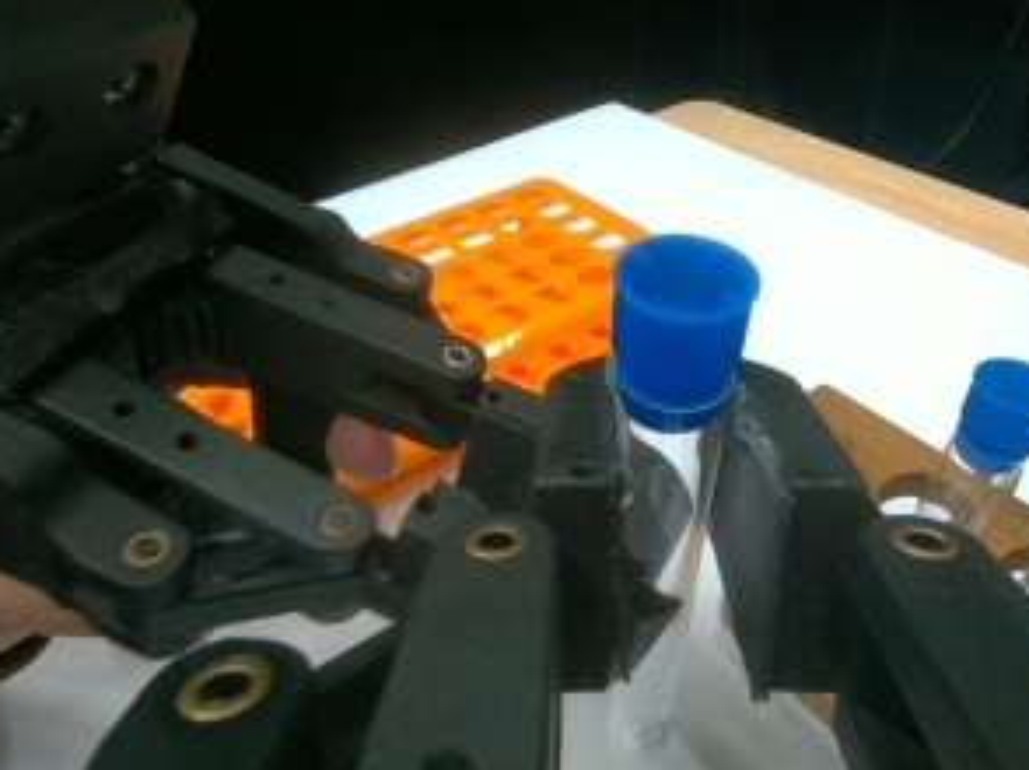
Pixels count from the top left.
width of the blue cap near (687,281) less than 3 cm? Yep
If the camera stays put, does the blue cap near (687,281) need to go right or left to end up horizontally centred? Left
